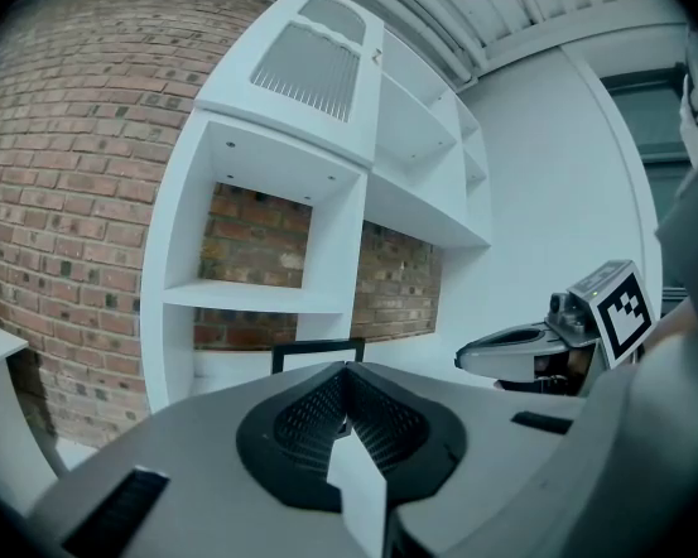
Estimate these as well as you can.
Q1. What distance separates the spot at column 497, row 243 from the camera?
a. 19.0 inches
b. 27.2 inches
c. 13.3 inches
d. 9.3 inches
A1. b.

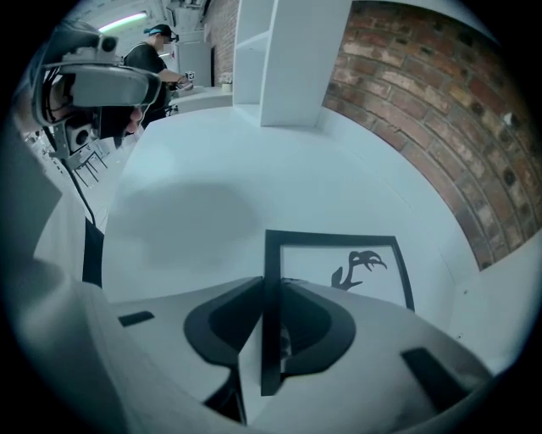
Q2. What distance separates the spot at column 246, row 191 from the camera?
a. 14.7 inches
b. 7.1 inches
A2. b.

